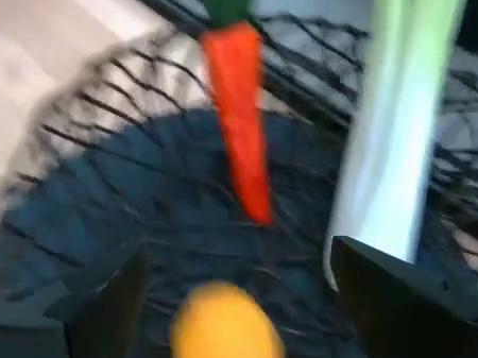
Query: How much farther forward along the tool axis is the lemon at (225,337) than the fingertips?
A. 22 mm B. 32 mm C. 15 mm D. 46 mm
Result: D.
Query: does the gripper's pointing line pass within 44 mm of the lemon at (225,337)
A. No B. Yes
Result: A.
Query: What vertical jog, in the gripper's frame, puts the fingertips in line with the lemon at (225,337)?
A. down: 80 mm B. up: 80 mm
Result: A.
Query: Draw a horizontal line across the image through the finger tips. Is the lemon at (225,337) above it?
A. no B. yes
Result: A.
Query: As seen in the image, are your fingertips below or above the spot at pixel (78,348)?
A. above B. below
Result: A.
